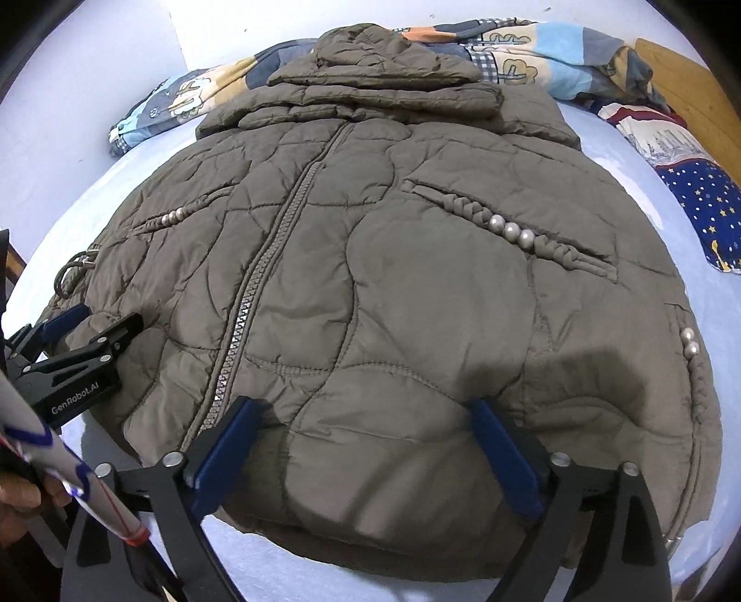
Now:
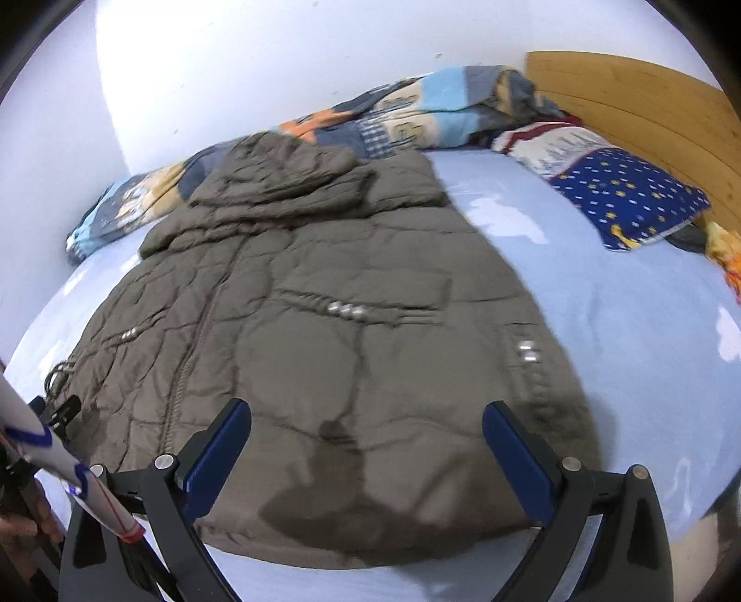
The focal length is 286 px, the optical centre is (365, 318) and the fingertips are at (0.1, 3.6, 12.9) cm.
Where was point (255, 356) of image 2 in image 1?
[392, 269]
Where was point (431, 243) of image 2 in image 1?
[587, 185]
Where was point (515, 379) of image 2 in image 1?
[683, 369]
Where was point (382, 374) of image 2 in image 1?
[566, 329]
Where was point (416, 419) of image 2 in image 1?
[594, 399]
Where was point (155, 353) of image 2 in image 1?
[210, 242]
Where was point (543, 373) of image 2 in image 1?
[703, 369]
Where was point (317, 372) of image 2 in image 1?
[487, 306]
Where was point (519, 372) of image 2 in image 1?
[684, 363]
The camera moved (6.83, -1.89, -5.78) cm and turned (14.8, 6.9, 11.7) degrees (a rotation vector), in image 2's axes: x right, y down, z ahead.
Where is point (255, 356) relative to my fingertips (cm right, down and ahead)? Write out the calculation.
Match in image 1: (392, 269)
Lens distortion: small
With the camera's turn undone = (392, 269) rotated by (-14.8, -6.9, -11.7) degrees = (355, 342)
Disparity in x = 355 − 255 = 100 px
Pixels from centre = 355 − 365 = -10 px
Depth = (focal length × move right − pixels from centre × move ahead) ÷ disparity = (286 × 6.83 − (-10) × (-5.78)) ÷ 100 = (1953.38 − 57.8) ÷ 100 = 1895.58 ÷ 100 = 19.0 cm
Right of the camera ≈ -7.7 cm
Down from the camera ≈ 2.7 cm
From the fingertips = (right, down, depth) − fingertips = (-7.7, 2.7, 19.0) − (0.1, 3.6, 12.9) = (-7.8, -0.9, 6.1) cm
Between the fingers? no
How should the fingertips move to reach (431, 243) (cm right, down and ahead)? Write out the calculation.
Match in image 1: (587, 185)
Lens distortion: too large to triangulate
Depth by eye ≈ 25.1 cm
Right of the camera ≈ 6.0 cm
Down from the camera ≈ -6.8 cm
From the fingertips = (right, down, depth) − fingertips = (6.0, -6.8, 25.1) − (0.1, 3.6, 12.9) = (5.9, -10.4, 12.2) cm
Between the fingers? no
